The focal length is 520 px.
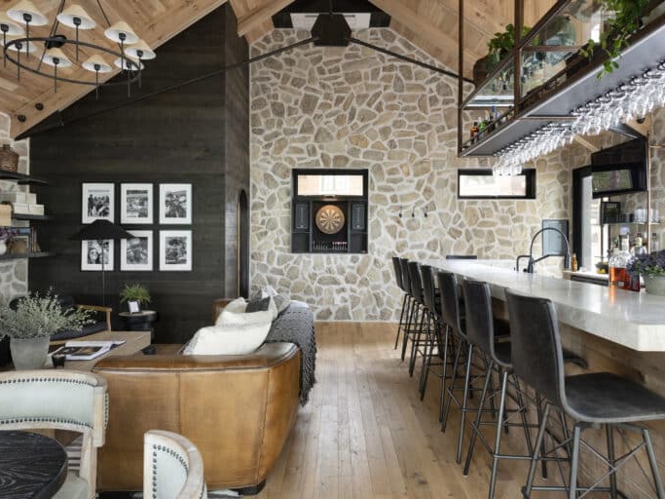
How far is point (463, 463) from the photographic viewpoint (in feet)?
10.6

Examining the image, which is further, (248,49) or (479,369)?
(248,49)

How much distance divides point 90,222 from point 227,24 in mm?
3155

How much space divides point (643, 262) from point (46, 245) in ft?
22.0

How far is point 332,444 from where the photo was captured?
3527 millimetres

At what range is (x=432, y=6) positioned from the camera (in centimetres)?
693

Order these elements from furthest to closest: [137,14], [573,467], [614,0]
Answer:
[137,14], [614,0], [573,467]

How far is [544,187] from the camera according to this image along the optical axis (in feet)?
28.1

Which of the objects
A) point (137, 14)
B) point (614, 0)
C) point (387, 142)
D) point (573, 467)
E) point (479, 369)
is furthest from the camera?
point (387, 142)

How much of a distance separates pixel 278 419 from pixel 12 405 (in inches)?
54.9

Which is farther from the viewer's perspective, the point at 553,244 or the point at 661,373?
the point at 553,244

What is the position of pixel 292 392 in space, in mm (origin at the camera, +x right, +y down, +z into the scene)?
(-248, 887, 3217)

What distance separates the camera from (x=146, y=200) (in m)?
6.72

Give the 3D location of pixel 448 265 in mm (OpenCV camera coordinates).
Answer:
(1198, 166, 5334)

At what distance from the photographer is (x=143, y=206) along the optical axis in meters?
6.72

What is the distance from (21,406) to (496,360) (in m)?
2.19

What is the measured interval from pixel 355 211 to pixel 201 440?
599 centimetres

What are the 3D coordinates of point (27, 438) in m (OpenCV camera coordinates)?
(-0.94, 0.58, 1.61)

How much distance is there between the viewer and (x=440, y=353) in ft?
17.5

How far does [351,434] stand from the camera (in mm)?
3714

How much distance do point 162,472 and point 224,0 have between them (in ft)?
21.2

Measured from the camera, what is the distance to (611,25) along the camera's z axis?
2492 millimetres

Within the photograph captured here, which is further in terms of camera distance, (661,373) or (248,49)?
(248,49)
